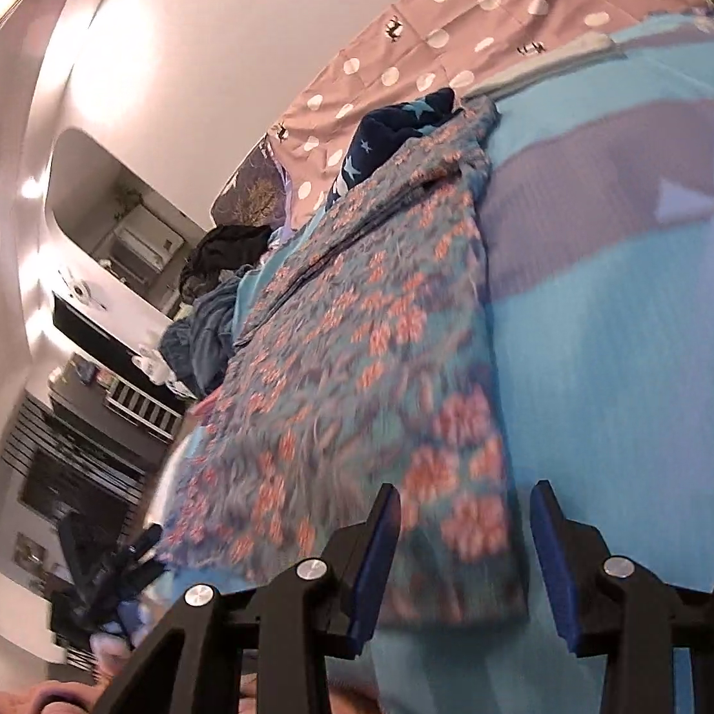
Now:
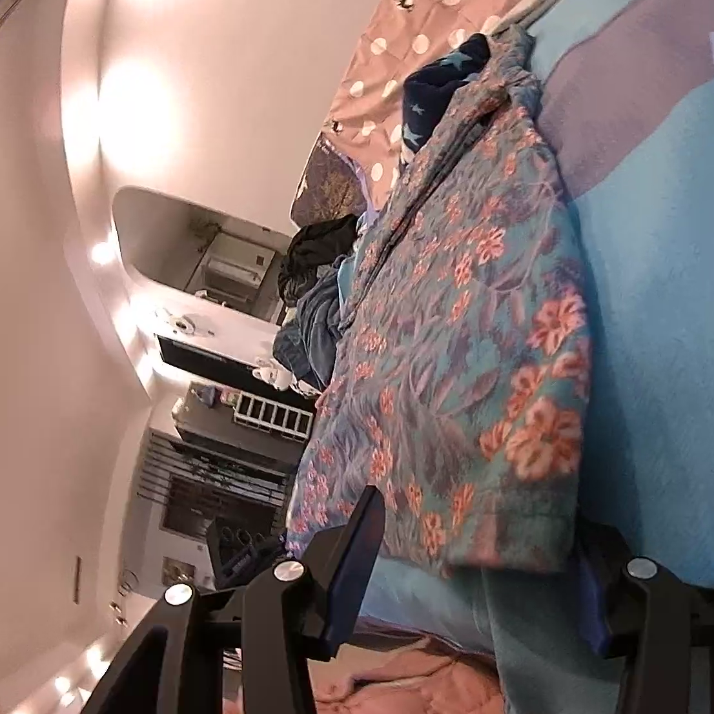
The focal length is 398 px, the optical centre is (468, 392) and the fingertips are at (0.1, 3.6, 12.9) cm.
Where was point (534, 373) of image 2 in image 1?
[434, 455]
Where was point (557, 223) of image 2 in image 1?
[474, 325]
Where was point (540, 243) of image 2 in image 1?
[456, 338]
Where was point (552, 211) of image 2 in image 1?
[472, 312]
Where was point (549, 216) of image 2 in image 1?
[468, 316]
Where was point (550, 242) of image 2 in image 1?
[466, 341]
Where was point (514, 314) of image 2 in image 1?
[423, 398]
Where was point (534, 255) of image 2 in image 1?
[448, 348]
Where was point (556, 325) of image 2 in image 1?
[460, 418]
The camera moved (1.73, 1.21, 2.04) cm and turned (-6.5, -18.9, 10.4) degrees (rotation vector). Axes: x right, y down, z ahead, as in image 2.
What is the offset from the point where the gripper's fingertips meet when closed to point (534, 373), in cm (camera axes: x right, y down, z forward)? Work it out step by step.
Match in image 1: (434, 455)
Lens distortion: small
Corrected for the turn = (434, 455) rotated by (6.5, 18.9, -10.4) degrees = (575, 403)
Disparity in x = 575 - 534 = 41 px
Pixels from centre = 575 - 468 = 107 px
Depth = (focal length × move right - pixels from centre × move ahead) / disparity = (398 × 1.73 - 107 × 2.04) / 41 = (688.54 - 218.28) / 41 = 470.26 / 41 = 11.5 cm
Right of the camera = (x - centre x) × depth / focal length = (534 - 468) × 11.5 / 398 = 1.9 cm
Down from the camera = (y - centre y) × depth / focal length = (373 - 392) × 11.5 / 398 = -0.5 cm
From the fingertips = (right, down, depth) - fingertips = (1.9, -0.5, 11.5) - (0.1, 3.6, 12.9) = (1.8, -4.1, -1.4) cm
Would closing now pinch that exact spot? no
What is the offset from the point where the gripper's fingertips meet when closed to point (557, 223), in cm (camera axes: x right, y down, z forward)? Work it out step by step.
Match in image 1: (474, 325)
Lens distortion: too large to triangulate
Depth by eye ≈ 13.8 cm
Right of the camera ≈ 3.3 cm
Down from the camera ≈ -6.4 cm
From the fingertips = (right, down, depth) - fingertips = (3.3, -6.4, 13.8) - (0.1, 3.6, 12.9) = (3.2, -10.0, 0.9) cm
Would closing now pinch that exact spot? no
